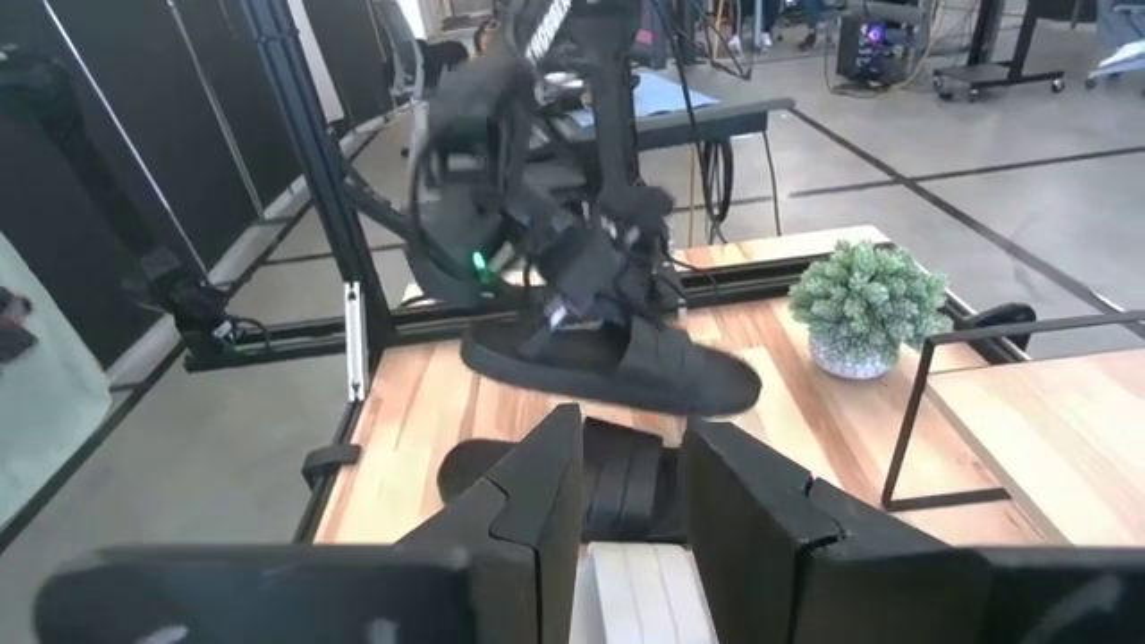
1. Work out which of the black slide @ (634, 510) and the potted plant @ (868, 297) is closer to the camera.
the black slide
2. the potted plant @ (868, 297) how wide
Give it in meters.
~0.132 meters
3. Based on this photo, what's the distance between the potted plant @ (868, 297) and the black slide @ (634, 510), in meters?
~0.314 meters
